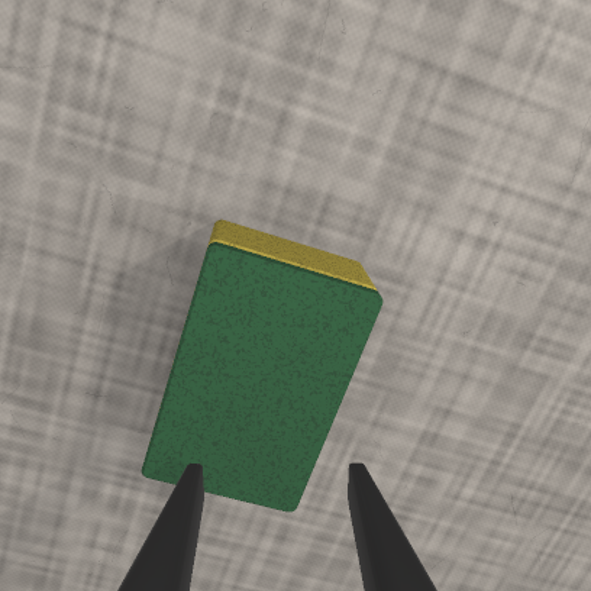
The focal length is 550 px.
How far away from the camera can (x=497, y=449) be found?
0.23 metres

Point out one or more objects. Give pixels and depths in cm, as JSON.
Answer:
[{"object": "sponge", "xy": [261, 365], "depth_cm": 17.0}]

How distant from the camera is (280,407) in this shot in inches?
6.94

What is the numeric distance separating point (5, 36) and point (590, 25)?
18.5cm

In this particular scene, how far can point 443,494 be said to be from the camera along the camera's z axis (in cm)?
24.0

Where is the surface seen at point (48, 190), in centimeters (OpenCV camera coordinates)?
(-8.5, -3.6, 18.2)

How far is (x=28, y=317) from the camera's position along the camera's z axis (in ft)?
0.65

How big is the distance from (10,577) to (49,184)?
0.587 feet

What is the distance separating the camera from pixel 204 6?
0.546ft

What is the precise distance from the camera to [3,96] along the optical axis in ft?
0.56

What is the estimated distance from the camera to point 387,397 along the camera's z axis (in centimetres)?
22.1

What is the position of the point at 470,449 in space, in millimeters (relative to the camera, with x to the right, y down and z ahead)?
(72, 64, 232)

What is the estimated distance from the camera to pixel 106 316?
20.0 cm
